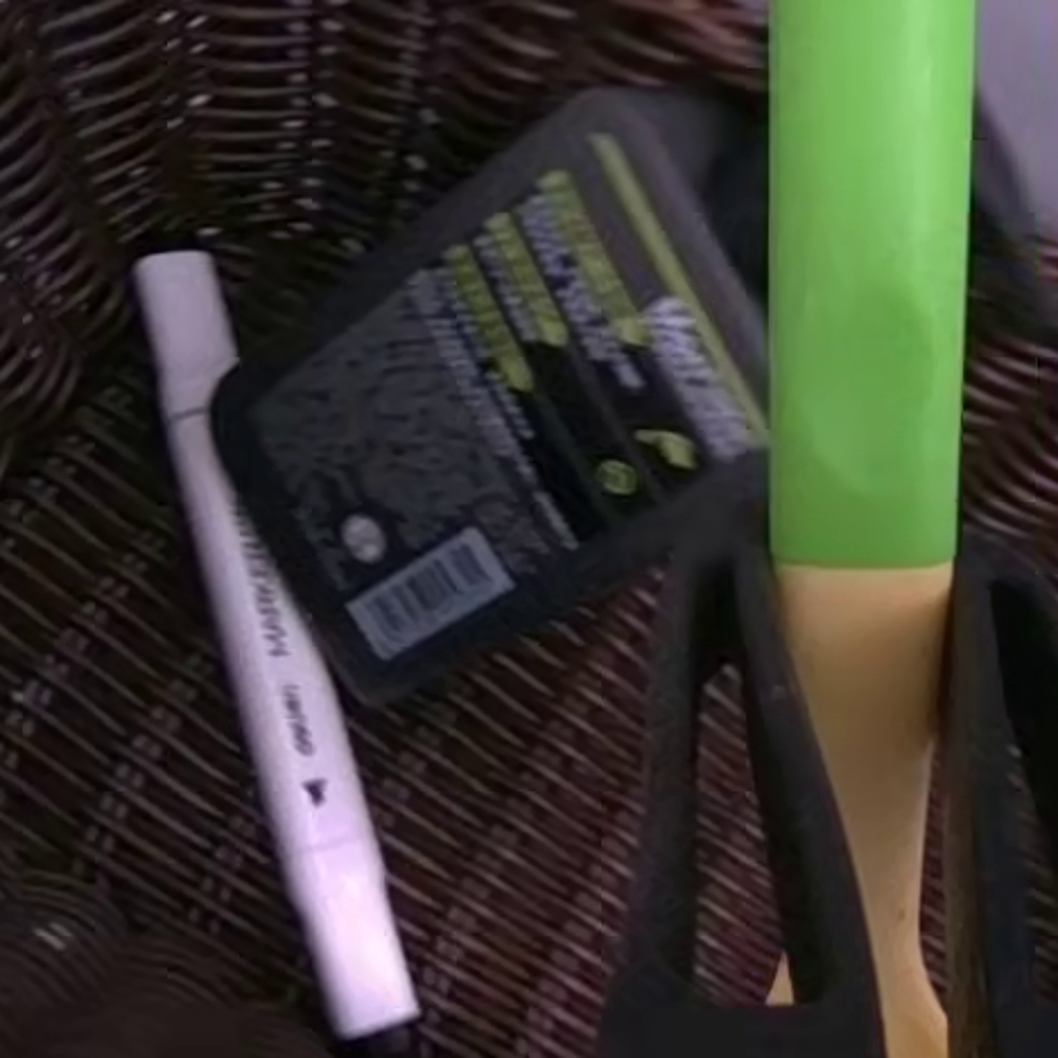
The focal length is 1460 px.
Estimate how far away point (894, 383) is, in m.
0.122
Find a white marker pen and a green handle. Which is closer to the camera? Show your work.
White marker pen: pixel (288, 701), depth ≈ 25.7 cm
Green handle: pixel (842, 380), depth ≈ 12.2 cm
Compare the depths: 12.2 < 25.7
Closer to the camera: green handle
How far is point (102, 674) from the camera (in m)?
0.265
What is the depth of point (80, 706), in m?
0.262
